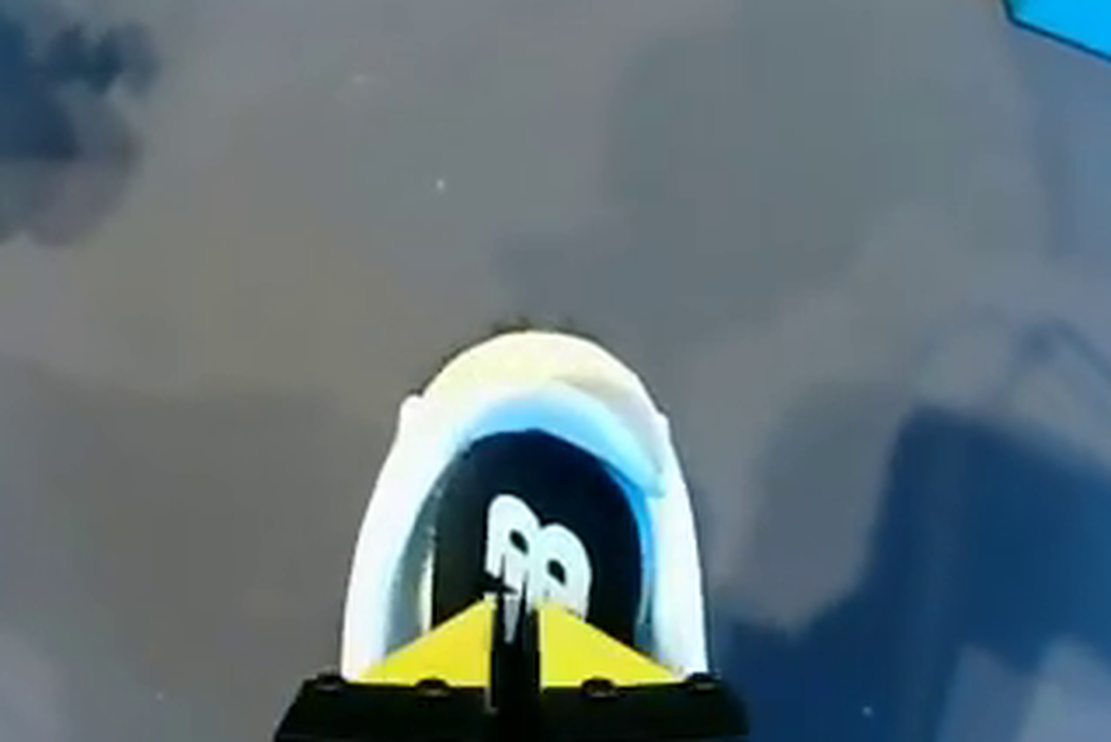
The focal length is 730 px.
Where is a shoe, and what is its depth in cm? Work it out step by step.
Pixel: (527, 482)
Edge pixels: (370, 503), (687, 503)
Span in the image = 687 - 370 = 317 px
Real span: about 7.3 cm
Distance = focal length * real span / span in the image = 730 * 7.3 / 317 = 16.8 cm
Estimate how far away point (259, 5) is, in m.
0.304
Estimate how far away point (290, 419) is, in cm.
26.2
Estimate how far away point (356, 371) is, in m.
0.266
